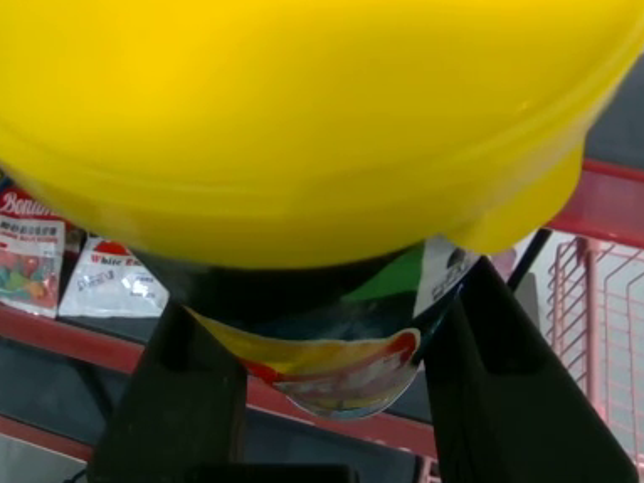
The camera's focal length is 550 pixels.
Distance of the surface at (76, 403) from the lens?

About 38.6 inches

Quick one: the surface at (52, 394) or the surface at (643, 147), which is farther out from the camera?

The surface at (52, 394)

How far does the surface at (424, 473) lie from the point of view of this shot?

About 37.6 inches

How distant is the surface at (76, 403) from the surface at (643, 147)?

About 38.8 inches

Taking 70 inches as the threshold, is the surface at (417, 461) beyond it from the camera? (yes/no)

No

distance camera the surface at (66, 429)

About 37.6 inches

